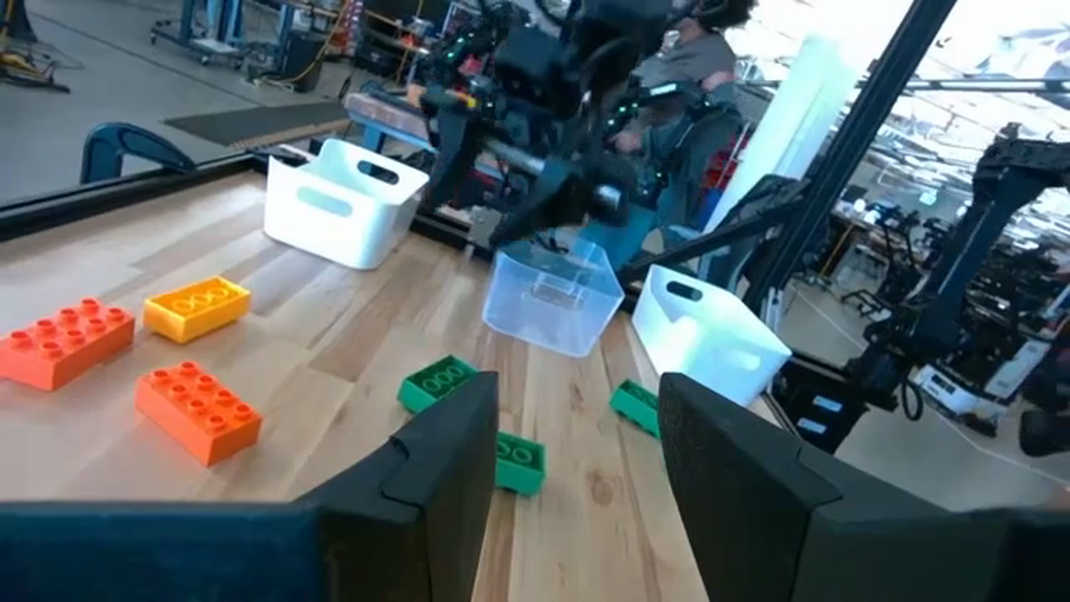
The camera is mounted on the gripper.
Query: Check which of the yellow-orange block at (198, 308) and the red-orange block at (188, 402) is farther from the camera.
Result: Looking at the yellow-orange block at (198, 308) and the red-orange block at (188, 402), the one further back is the yellow-orange block.
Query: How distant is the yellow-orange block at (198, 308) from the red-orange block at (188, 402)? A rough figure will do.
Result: The actual distance between the red-orange block at (188, 402) and the yellow-orange block at (198, 308) is close to 11 cm.
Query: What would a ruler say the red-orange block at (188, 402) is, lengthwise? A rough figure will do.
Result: The length of the red-orange block at (188, 402) is about 7 cm.
